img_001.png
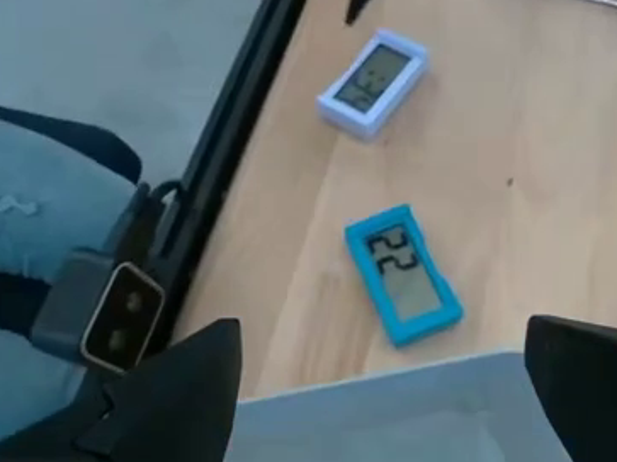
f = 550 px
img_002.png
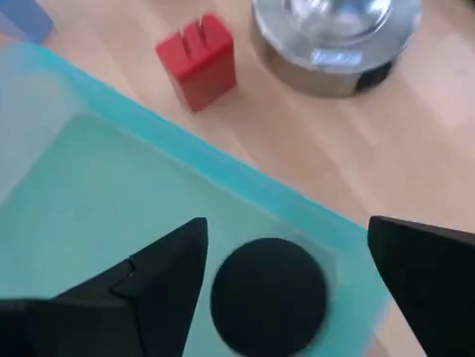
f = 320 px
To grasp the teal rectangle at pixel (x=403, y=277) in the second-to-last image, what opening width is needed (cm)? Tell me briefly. It's about 3.4 centimeters across.
